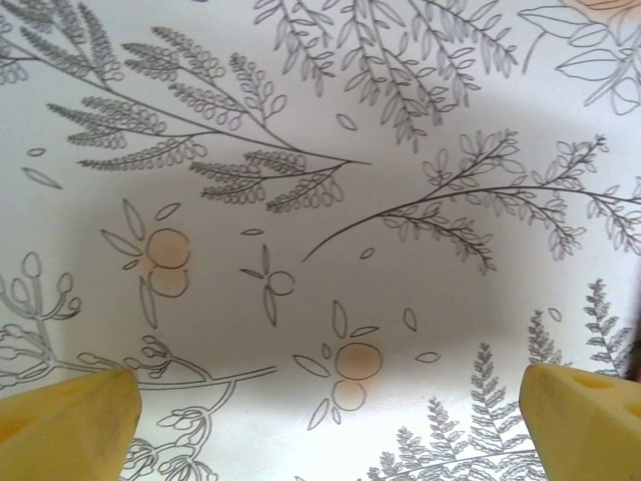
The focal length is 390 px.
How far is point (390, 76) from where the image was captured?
0.098 metres

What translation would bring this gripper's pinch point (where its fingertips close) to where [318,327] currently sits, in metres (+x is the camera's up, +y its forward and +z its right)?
(0.011, 0.010, -0.003)

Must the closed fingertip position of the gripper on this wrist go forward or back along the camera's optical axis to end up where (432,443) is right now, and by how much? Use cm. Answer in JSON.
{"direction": "forward", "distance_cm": 1.8}

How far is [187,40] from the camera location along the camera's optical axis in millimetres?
92

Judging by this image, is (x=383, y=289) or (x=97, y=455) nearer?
(x=97, y=455)

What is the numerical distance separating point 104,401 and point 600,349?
0.433ft

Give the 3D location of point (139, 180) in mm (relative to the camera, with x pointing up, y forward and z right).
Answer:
(15, 95, -45)

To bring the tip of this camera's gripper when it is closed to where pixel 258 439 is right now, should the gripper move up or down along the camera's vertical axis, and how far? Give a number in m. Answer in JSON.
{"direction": "down", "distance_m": 0.020}

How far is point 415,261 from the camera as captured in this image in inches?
4.12

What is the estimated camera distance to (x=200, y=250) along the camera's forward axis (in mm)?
98

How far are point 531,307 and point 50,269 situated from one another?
0.419 feet

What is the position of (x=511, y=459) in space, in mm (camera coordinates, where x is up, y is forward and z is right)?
(-65, 115, 56)

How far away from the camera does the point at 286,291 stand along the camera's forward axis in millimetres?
102

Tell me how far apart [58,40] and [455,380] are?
13.2 cm

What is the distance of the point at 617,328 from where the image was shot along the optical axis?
0.374 ft

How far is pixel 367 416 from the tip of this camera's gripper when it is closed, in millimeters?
23

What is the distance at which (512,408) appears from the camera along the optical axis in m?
0.113

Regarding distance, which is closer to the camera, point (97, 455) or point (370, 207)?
point (97, 455)

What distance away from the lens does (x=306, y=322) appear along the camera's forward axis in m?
0.104

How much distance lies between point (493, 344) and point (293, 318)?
0.057 meters

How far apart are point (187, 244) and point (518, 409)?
0.343 ft

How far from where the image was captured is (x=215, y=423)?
0.104 m

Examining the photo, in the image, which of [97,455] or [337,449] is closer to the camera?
[97,455]

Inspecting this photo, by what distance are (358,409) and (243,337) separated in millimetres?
38

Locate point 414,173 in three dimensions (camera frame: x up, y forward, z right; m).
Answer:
(0.018, 0.102, 0.024)
